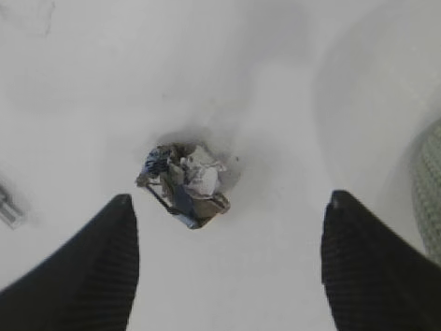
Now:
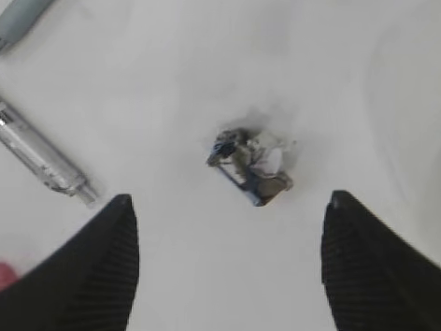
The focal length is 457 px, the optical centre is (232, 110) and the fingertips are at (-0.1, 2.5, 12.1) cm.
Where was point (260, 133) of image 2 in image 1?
[195, 151]
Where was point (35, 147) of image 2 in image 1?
out of view
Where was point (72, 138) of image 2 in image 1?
out of view
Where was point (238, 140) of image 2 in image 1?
[172, 157]
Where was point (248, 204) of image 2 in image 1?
[182, 227]
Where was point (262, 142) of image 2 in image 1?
[196, 160]
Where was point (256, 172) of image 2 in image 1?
[190, 193]
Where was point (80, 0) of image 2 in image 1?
out of view
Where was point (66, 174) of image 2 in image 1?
out of view
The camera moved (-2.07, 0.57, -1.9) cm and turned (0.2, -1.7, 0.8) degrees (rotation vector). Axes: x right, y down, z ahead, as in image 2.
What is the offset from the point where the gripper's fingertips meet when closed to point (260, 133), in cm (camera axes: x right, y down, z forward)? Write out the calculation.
Same point in image 1: (195, 151)
Lens distortion: small
Without the rotation = (195, 151) rotated by (-0.2, 1.7, -0.8) degrees = (209, 153)
Disparity in x = 209 − 260 = -51 px
Pixels from centre = 209 − 232 = -23 px
Depth = (focal length × move right − pixels from centre × move ahead) ÷ disparity = (457 × (-2.07) − (-23) × (-1.9)) ÷ (-51) = (-945.99 − 43.7) ÷ (-51) = -989.69 ÷ (-51) = 19.4 cm
Right of the camera = (x − centre x) × depth ÷ focal length = (260 − 232) × 19.4 ÷ 457 = 1.2 cm
Down from the camera = (y − centre y) × depth ÷ focal length = (133 − 110) × 19.4 ÷ 457 = 1.0 cm
Offset = (right, down, depth) − fingertips = (1.2, 1.0, 19.4) − (-0.1, 2.5, 12.1) = (1.3, -1.5, 7.3) cm
Would the fingertips close on that exact spot? no
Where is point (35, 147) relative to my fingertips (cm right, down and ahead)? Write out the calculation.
Same point in image 1: out of view, so can't triangulate
Depth by eye ≈ 21.1 cm
Right of the camera = (x − centre x) × depth ÷ focal length = (35 − 232) × 21.1 ÷ 457 = -9.1 cm
Down from the camera = (y − centre y) × depth ÷ focal length = (147 − 110) × 21.1 ÷ 457 = 1.7 cm
Offset = (right, down, depth) − fingertips = (-9.1, 1.7, 21.1) − (-0.1, 2.5, 12.1) = (-9.0, -0.8, 9.0) cm
Would the fingertips close on that exact spot? no
